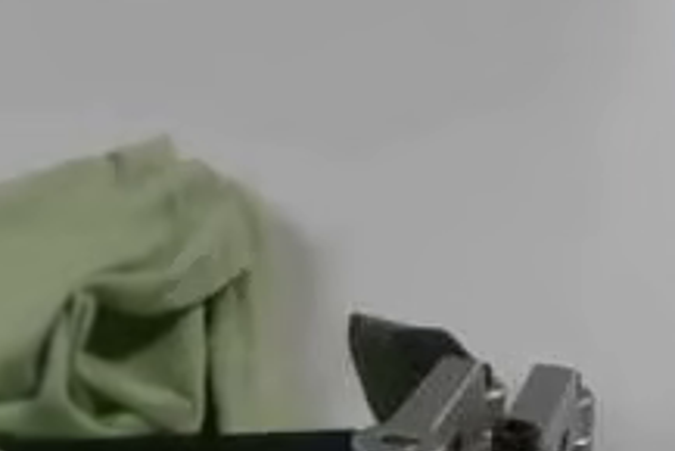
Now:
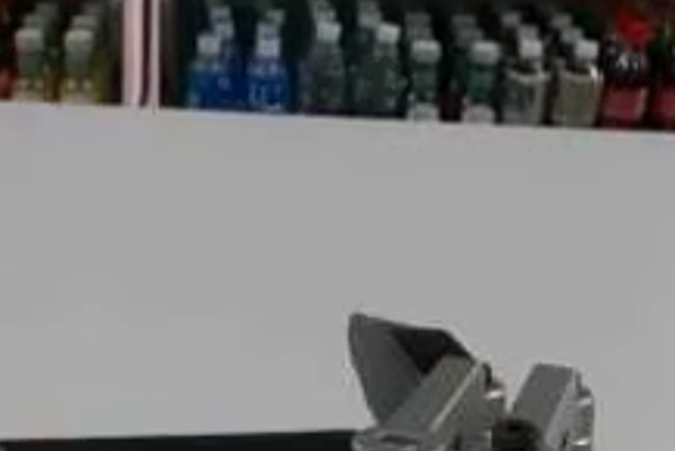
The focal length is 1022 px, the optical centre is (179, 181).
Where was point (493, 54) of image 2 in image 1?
out of view
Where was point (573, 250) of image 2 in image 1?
[439, 40]
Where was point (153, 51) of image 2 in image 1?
out of view
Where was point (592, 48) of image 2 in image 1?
out of view
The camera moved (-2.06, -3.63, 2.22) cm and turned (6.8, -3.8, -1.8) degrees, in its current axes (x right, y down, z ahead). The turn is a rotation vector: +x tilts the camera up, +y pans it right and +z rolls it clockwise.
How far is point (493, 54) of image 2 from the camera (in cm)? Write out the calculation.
Match in image 1: out of view, so can't triangulate
Estimated depth ≈ 138.4 cm
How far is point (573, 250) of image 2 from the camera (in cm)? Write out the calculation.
Match in image 1: (439, 40)
Lens distortion: small
Corrected for the turn = (439, 40) rotated by (-6.8, 3.8, 1.8) degrees = (512, 170)
Parallax in y = 170 - 250 = -80 px
Pixels from centre = 170 - 181 = -11 px
Depth = (focal length × move down - pixels from centre × move ahead) / parallax = (1022 × (-3.63) - (-11) × 2.22) / (-80) = (-3709.86 - (-24.42)) / (-80) = -3685.44 / (-80) = 46.1 cm
